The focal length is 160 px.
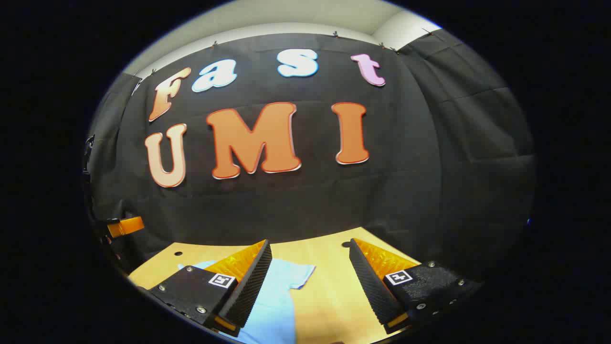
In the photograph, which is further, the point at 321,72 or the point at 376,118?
the point at 376,118

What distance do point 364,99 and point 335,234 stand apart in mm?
747

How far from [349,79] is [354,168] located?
488 mm

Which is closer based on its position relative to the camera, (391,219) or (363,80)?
(363,80)

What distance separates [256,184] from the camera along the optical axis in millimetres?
584

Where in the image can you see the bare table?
[333, 291]

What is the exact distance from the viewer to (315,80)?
0.535 meters

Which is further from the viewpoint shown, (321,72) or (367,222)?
(367,222)

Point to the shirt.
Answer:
[291,277]

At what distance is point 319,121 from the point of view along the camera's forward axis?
0.579 meters

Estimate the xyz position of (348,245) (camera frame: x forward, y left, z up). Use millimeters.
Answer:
(542, -170, -321)

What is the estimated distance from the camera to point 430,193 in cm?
52.9

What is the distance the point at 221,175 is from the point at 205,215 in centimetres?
24.0

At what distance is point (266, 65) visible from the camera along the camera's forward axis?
47.5cm

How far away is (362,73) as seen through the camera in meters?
0.569

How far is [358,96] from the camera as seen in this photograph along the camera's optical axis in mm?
590

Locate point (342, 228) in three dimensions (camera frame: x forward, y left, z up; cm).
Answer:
(72.6, -18.7, -30.7)

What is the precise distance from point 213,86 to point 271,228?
769 mm

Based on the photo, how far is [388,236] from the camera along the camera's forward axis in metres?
0.702
